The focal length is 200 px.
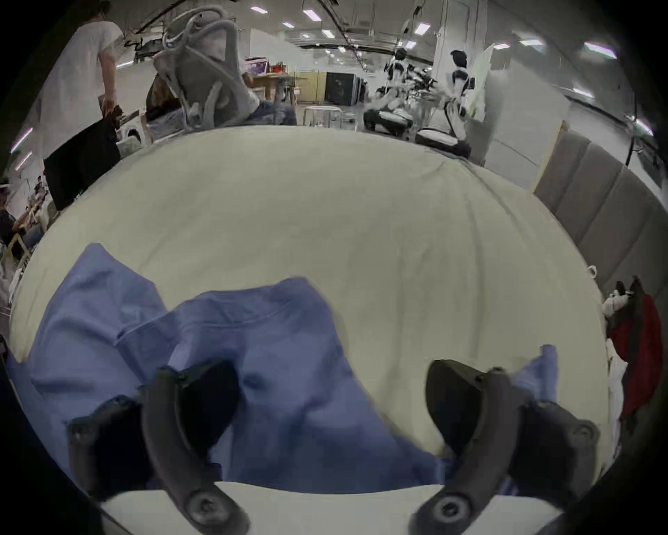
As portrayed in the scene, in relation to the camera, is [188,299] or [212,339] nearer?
[212,339]

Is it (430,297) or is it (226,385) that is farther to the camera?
(430,297)

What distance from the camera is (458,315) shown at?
0.138m

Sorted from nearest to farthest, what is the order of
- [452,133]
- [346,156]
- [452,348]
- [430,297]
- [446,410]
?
[446,410]
[452,348]
[430,297]
[346,156]
[452,133]

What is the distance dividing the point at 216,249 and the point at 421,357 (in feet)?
0.625

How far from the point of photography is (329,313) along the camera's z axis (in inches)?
5.03

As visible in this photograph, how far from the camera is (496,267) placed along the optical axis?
18.0cm

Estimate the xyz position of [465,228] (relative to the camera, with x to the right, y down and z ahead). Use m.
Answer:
(0.174, -0.052, 0.221)

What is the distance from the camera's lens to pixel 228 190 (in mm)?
235

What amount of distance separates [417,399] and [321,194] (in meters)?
0.230

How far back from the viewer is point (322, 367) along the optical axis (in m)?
0.104

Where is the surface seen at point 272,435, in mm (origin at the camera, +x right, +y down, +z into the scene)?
(-30, 82, 71)

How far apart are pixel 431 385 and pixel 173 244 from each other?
248 mm

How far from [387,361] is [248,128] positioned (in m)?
0.759

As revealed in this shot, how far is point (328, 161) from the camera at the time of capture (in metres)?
0.320

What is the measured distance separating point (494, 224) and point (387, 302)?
10.11 inches

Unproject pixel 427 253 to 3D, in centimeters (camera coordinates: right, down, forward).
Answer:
(9.2, -1.5, 18.2)

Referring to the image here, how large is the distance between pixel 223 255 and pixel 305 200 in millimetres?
114

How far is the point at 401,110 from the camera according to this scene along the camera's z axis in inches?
103.24

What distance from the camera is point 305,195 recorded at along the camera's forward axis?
0.760 feet

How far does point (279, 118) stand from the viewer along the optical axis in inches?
38.46

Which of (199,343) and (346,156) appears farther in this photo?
(346,156)

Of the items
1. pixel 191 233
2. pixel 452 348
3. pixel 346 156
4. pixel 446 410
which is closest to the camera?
pixel 446 410
